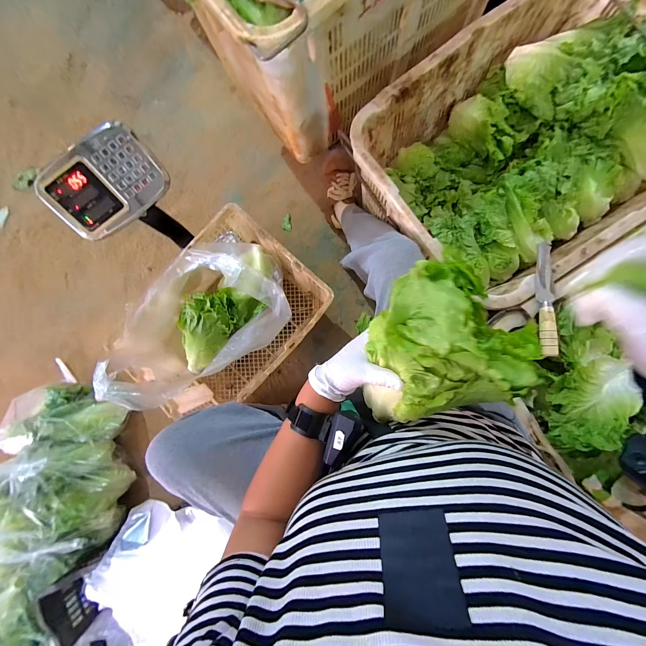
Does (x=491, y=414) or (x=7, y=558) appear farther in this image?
(x=7, y=558)

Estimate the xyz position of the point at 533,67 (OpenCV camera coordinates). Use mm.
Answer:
(440, -534, 583)

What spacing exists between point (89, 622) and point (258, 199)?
1.268 meters

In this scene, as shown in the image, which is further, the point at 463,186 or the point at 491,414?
the point at 463,186

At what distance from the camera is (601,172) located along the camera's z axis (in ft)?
1.970

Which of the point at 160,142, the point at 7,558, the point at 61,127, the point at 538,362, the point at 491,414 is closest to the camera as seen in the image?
the point at 491,414

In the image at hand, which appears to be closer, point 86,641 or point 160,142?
point 86,641

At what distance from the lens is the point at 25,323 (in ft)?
3.239

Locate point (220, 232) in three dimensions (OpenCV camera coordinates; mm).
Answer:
(-262, -231, 712)

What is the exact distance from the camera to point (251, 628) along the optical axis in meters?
0.186

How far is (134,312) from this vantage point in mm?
559

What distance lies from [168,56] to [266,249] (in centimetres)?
95.9

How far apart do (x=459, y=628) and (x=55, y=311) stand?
4.365 ft

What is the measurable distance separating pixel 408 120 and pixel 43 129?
1.398 meters

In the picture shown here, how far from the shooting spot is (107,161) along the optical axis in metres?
0.591

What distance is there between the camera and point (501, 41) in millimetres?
603

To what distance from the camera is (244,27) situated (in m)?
0.420

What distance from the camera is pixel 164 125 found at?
96.6 centimetres

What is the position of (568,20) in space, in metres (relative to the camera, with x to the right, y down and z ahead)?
(0.565, -0.697, 0.642)

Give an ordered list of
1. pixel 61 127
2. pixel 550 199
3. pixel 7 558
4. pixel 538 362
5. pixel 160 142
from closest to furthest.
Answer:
pixel 538 362, pixel 550 199, pixel 7 558, pixel 160 142, pixel 61 127

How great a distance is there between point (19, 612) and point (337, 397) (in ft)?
3.301

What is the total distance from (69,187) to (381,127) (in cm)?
67.5

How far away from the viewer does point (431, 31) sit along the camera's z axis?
619 mm
